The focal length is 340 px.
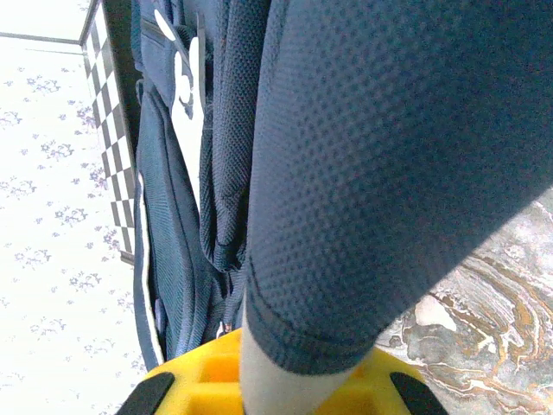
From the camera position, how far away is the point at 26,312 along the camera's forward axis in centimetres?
52.3

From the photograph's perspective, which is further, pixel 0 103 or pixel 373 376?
pixel 0 103

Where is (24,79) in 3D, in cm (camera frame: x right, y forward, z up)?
(-42.6, 56.2, 21.5)

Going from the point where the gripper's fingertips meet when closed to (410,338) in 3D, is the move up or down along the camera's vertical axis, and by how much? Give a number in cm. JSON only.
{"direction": "down", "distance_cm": 3.7}

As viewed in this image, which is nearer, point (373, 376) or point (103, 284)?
point (373, 376)

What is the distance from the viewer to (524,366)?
0.143 meters

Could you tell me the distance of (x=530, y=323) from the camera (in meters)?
0.138

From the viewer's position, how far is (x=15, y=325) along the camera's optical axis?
20.20 inches

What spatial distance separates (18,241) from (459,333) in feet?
2.034

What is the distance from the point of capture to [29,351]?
0.519 meters

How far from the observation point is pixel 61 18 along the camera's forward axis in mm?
546

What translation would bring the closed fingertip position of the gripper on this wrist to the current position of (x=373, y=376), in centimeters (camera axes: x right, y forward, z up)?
(1.7, -3.2, 0.4)

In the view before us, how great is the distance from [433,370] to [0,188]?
63.7cm

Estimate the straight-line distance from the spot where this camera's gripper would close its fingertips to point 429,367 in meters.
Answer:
0.128

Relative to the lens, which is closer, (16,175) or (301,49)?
(301,49)

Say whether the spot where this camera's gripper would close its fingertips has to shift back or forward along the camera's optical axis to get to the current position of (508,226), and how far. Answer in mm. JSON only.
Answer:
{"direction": "forward", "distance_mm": 45}

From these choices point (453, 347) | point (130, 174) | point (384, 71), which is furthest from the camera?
point (130, 174)

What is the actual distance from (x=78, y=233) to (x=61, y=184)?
0.287 feet

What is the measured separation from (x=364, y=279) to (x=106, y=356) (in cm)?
65.9

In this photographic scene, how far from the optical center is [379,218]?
0.046 m

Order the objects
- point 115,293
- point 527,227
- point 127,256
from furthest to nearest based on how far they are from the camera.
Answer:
point 115,293 → point 127,256 → point 527,227

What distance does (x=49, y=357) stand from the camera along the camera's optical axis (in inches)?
20.93

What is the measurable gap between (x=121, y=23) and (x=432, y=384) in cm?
47.1

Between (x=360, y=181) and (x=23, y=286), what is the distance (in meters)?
0.645

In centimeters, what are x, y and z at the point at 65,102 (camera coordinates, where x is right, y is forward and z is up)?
(-37.7, 59.3, 18.7)

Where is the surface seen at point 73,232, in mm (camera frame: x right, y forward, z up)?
(-350, 574, -42)

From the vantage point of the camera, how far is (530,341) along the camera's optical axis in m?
0.139
